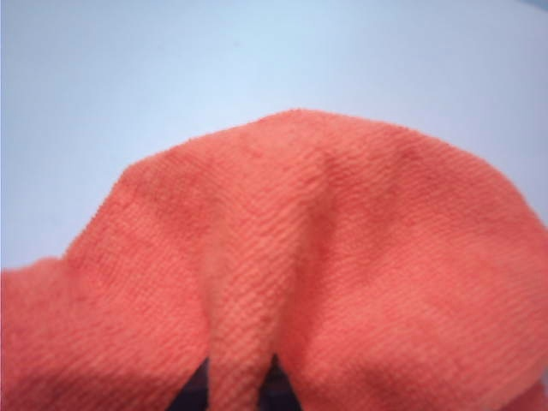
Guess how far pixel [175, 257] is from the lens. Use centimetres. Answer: 11.7 cm.
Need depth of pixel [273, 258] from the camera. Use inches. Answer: 3.8 in.
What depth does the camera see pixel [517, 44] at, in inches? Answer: 7.4 in.
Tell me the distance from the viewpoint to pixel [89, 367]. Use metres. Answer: 0.101 m.
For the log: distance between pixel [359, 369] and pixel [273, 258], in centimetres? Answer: 3.8 cm.
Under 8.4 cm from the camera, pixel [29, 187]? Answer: No.
